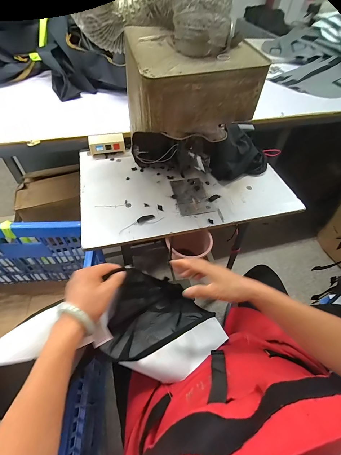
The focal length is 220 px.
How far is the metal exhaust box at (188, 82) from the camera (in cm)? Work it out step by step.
Edge pixels: (125, 66), (269, 66)
True size ~ 30.9 cm
Size in pixels = 269 - 125 = 144 px
Depth = focal length * true size / size in pixels = 220 * 30.9 / 144 = 47.2 cm
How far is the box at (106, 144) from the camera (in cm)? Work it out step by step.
Edge pixels: (88, 146), (124, 142)
True size ~ 11.6 cm
Size in pixels = sqrt((124 - 88)**2 + (146 - 142)**2) = 36 px
Depth = focal length * true size / size in pixels = 220 * 11.6 / 36 = 70.9 cm
